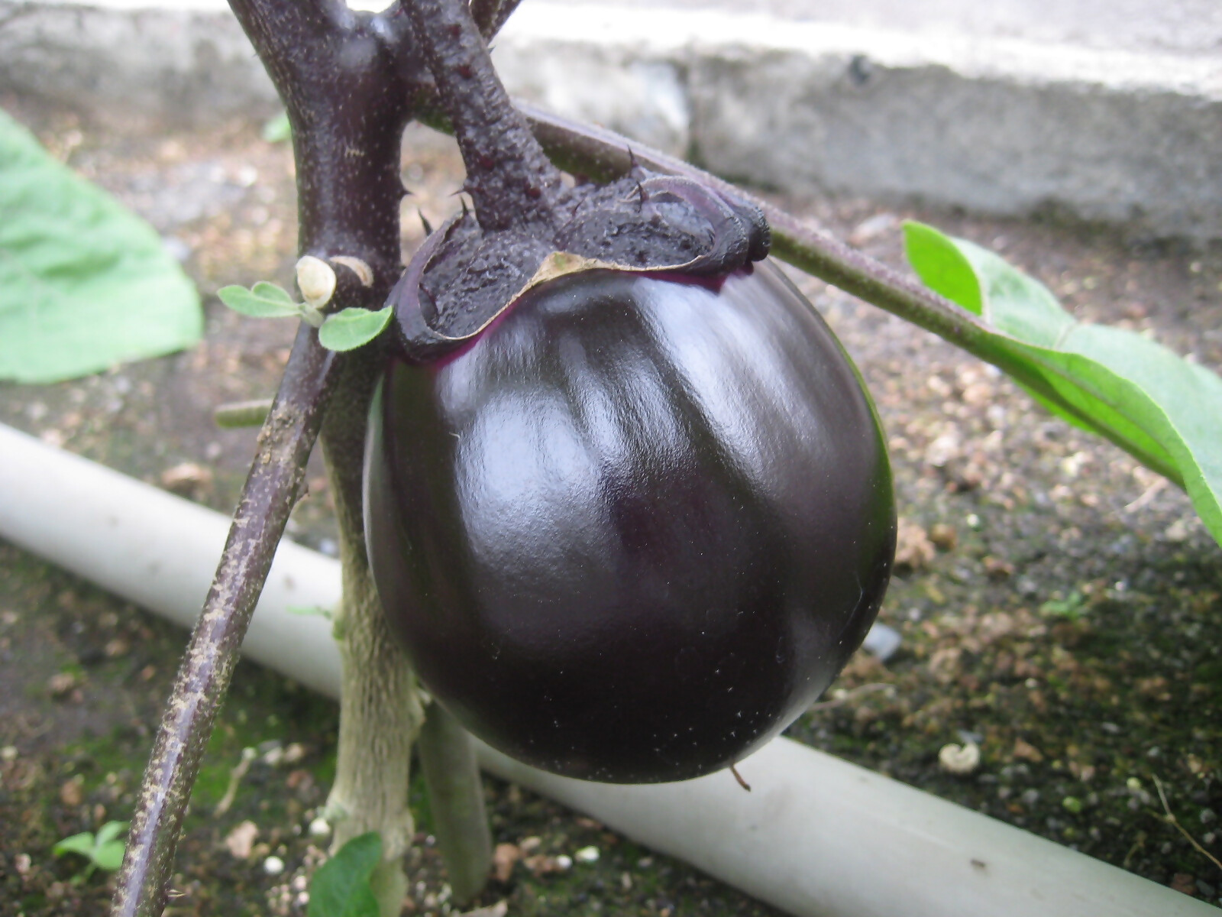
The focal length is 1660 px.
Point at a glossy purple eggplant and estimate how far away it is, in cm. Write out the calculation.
Position in the image: (633, 519)
Endpoints: (395, 629), (871, 413)
Apparent span = √((871 - 395)² + (629 - 413)²) = 523 px
Actual span ≈ 9.1 cm
Distance from the camera = focal length · actual span / apparent span = 1660 · 9.1 / 523 = 28.9 cm
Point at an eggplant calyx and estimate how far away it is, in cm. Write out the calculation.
Position in the image: (578, 244)
Endpoints: (388, 303), (754, 208)
Apparent span = √((754 - 388)² + (303 - 208)²) = 378 px
Actual span ≈ 6.8 cm
Distance from the camera = focal length · actual span / apparent span = 1660 · 6.8 / 378 = 29.9 cm
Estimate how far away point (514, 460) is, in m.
0.285
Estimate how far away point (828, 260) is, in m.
0.348
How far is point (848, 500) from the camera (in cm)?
29.6
